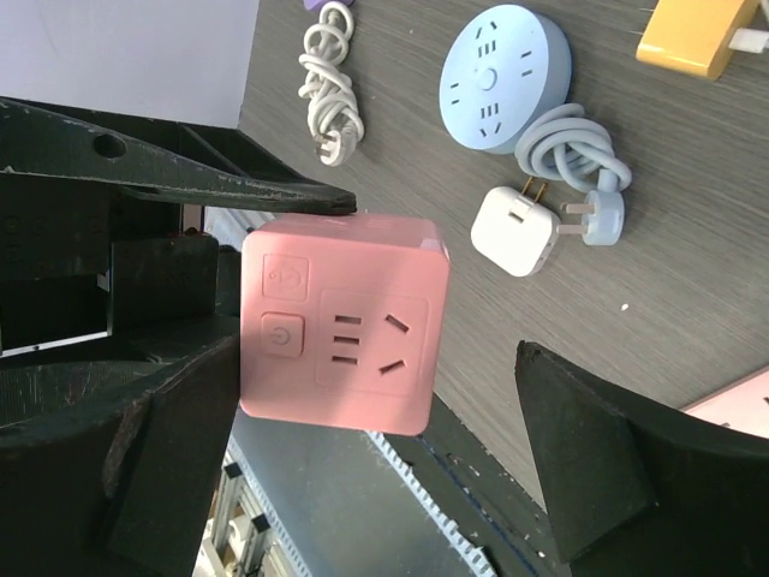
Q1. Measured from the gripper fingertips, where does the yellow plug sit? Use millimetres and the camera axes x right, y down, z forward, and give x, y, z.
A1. 168, -156, 103

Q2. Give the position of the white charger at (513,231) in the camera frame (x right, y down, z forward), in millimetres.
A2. 99, -44, 365

